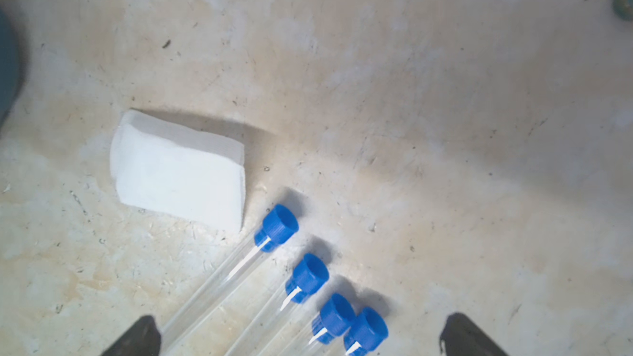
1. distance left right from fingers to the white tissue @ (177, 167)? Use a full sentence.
The left/right displacement of the white tissue @ (177, 167) relative to the tool tip is 6.9 cm left.
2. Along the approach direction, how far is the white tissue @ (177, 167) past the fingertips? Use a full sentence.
Only counting the approach direction, the white tissue @ (177, 167) is forward of the fingertip plane by 8.6 cm.
